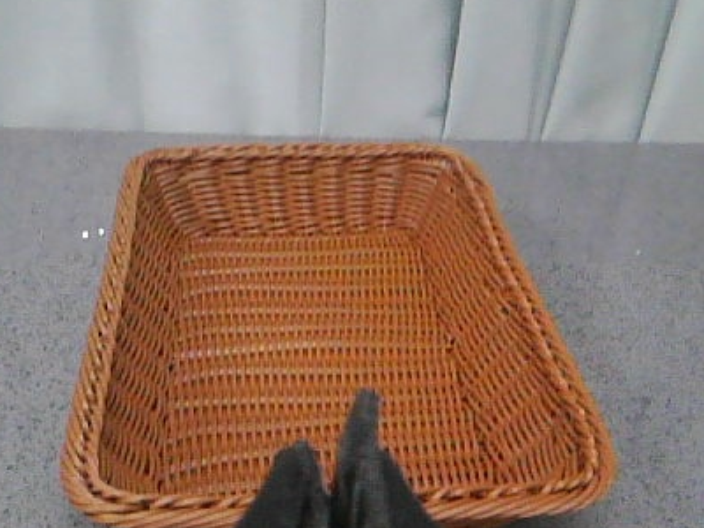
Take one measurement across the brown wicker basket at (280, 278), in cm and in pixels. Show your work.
Physical span ~ 24.3 cm
Opposite edges: (83, 362), (549, 318)
Span in pixels = sqrt((549 - 83)**2 + (362 - 318)**2) = 468 px
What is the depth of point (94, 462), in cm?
36.6
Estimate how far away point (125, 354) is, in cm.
45.5
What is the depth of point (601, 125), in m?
0.820
